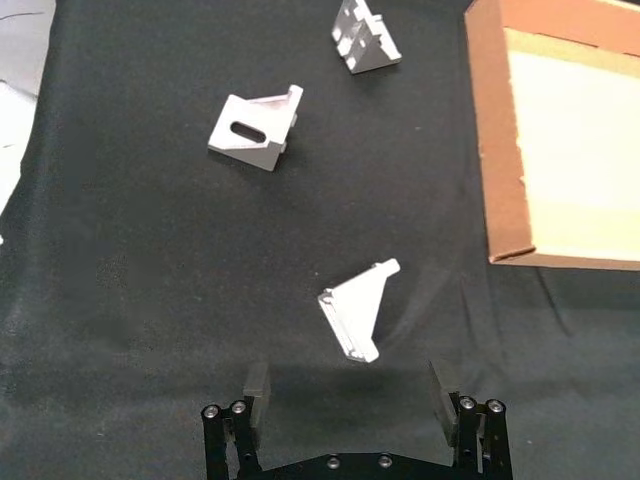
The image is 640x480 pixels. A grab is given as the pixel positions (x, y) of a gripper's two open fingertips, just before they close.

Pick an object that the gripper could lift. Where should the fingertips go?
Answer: [[259, 88], [267, 179]]

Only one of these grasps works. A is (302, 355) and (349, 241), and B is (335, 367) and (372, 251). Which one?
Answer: B

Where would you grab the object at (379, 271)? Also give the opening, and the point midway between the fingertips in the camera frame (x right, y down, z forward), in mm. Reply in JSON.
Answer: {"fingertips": [[304, 284], [379, 317]], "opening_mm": 48, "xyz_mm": [13, 34, 223]}

